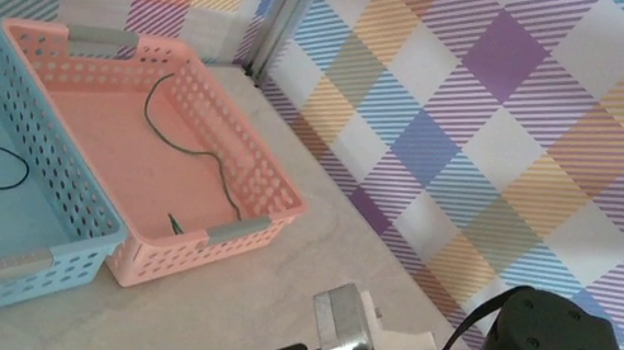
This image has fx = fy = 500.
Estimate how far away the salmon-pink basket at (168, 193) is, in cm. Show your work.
Real span ≈ 29.3 cm
Opposite edges: (116, 30), (217, 259)
Span in pixels = √((217 − 116)² + (259 − 30)²) = 250 px
Depth = focal length × real span / span in pixels = 500 × 29.3 / 250 = 58.6 cm
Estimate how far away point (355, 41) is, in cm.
78.6
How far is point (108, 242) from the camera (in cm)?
39.8
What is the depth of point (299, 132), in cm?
89.7
